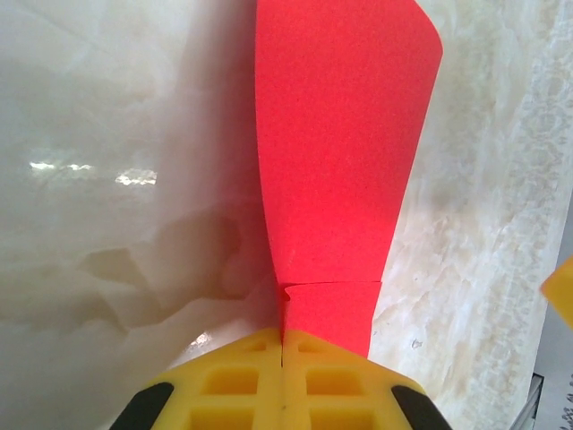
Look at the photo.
Question: Quick check: fingertips to the red paper near (346, 67), along the approach axis, how far?
A. 1 inch
B. 2 inches
Answer: B

Question: Does the extended centerline of the gripper come within 1 inch of the red paper near (346, 67)?
A. No
B. Yes
Answer: A

